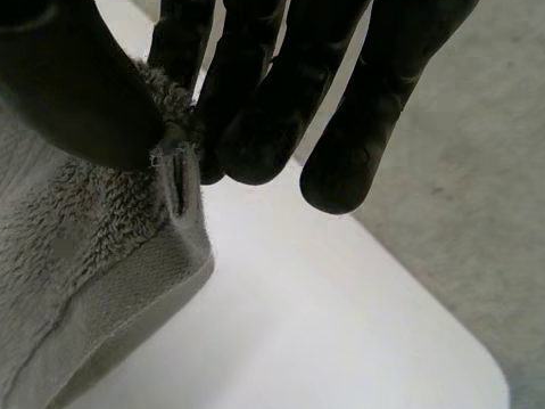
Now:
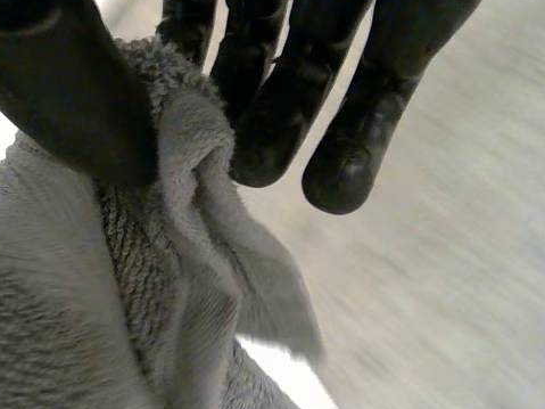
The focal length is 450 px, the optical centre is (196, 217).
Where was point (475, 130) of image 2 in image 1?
out of view
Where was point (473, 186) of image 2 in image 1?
out of view
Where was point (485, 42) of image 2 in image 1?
out of view
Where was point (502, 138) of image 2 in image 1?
out of view
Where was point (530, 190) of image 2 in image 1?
out of view
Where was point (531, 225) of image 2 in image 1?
out of view
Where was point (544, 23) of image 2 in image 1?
out of view
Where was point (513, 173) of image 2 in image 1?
out of view
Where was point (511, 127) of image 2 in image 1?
out of view
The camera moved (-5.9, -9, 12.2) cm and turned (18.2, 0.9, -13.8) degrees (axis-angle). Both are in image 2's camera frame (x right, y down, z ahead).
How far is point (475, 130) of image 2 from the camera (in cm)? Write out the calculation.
Match in image 1: out of view, so can't triangulate
Depth ≈ 52.0 cm
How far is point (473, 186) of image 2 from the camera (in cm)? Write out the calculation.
Match in image 1: out of view, so can't triangulate
Depth ≈ 51.4 cm
